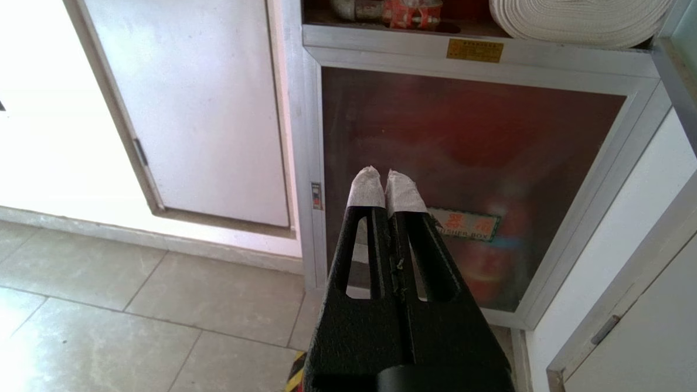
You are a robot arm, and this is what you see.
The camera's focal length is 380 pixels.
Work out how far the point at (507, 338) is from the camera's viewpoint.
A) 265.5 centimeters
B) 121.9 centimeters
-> B)
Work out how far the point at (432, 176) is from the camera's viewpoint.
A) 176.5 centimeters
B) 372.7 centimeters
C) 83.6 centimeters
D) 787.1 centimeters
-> C)
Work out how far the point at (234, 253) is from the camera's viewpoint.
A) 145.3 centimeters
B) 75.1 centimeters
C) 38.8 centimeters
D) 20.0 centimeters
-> A)
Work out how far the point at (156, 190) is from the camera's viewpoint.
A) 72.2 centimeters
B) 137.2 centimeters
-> B)
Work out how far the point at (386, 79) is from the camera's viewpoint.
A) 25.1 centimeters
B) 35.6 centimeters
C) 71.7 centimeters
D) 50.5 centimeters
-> C)
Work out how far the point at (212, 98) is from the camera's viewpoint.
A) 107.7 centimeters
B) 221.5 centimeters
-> A)
